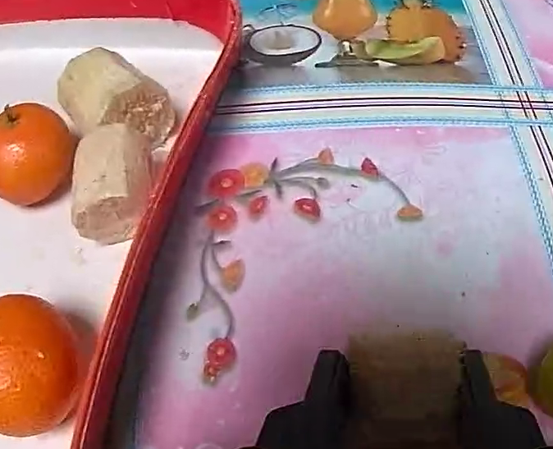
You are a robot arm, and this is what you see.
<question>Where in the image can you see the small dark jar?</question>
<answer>not in frame</answer>
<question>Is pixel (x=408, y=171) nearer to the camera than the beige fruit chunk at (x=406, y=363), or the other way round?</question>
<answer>the beige fruit chunk at (x=406, y=363)</answer>
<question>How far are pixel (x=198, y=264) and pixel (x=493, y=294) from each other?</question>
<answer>8.9 centimetres</answer>
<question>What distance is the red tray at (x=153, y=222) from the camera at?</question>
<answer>13.1 centimetres</answer>
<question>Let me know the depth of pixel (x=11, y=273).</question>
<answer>15.0 centimetres</answer>
